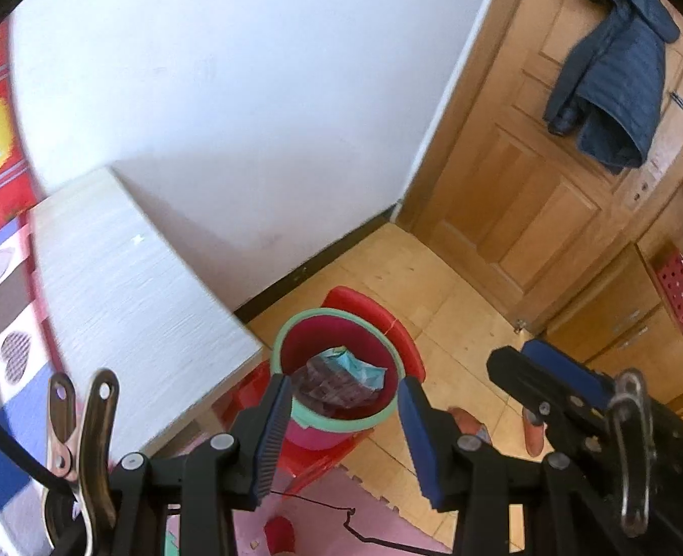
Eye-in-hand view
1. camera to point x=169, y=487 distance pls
about 5.8 cm
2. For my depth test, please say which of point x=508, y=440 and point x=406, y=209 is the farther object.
point x=406, y=209
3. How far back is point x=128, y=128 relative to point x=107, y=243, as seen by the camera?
about 8.7 cm
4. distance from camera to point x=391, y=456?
about 89.7 cm
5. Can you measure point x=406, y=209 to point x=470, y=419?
about 108.0 cm
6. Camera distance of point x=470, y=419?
about 98.2 cm
